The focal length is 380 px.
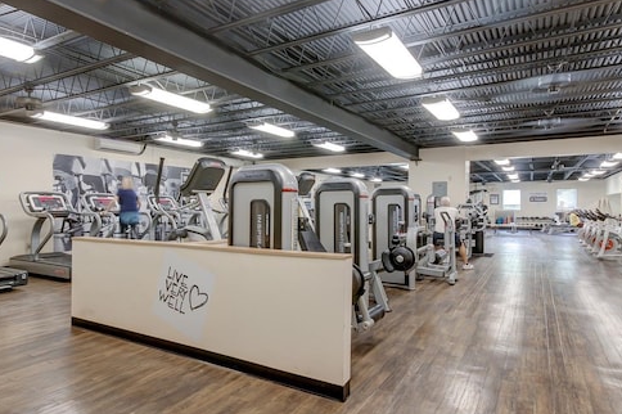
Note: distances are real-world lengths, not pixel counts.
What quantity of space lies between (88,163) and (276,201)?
25.3 ft

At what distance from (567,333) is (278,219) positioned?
122 inches

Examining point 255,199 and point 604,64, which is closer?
point 255,199

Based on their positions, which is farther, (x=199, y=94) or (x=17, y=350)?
(x=199, y=94)

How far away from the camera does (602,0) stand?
348 centimetres

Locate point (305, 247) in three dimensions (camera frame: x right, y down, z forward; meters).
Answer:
(-0.06, 0.36, 3.45)

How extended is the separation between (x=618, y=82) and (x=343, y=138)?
5.84m

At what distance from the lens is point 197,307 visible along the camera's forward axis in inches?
121

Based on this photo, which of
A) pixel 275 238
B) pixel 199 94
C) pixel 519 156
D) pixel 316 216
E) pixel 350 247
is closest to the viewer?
pixel 275 238

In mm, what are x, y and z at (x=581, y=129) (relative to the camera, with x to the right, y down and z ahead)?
(6386, -1853, 9236)

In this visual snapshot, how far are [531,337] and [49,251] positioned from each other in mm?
8933

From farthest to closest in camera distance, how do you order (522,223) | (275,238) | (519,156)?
(522,223)
(519,156)
(275,238)

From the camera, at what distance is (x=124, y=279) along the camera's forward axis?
3536 millimetres

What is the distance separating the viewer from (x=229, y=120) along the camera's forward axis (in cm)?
816

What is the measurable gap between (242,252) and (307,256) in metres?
0.56

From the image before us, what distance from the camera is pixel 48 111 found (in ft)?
22.8

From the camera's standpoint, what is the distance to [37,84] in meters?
5.74

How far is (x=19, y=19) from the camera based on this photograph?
4167 millimetres

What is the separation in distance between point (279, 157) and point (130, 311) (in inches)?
416

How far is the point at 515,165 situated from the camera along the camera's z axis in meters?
15.2

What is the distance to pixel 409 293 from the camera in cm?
559

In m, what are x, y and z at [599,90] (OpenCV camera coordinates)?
(4.80, -1.95, 6.50)
